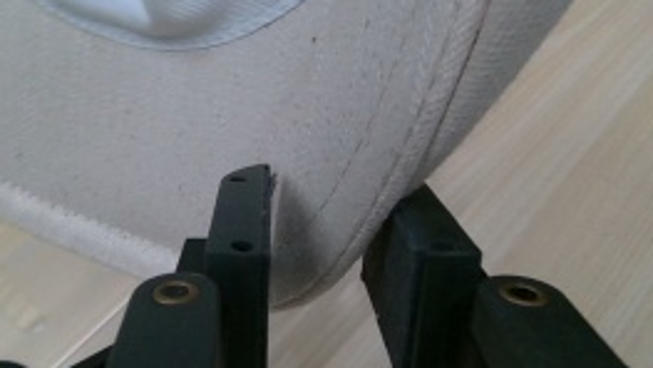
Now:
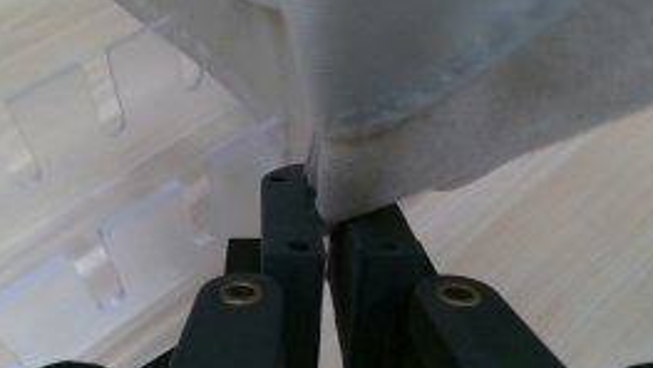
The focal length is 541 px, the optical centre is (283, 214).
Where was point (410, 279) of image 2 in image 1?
on the gripper
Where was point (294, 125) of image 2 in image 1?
hidden
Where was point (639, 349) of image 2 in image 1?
out of view
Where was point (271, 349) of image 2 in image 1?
on the gripper
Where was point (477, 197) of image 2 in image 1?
hidden
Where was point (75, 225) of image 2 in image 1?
out of view
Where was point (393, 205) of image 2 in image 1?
on the gripper
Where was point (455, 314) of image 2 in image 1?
on the gripper
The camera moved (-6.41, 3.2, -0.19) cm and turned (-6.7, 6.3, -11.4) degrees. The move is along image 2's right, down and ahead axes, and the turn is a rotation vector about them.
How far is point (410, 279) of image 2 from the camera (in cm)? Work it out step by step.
Match in image 1: it moves with the camera, so can't triangulate
Estimated depth ≈ 8.5 cm
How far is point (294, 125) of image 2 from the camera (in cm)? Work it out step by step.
Match in image 1: hidden, so can't triangulate
Estimated depth ≈ 17.3 cm
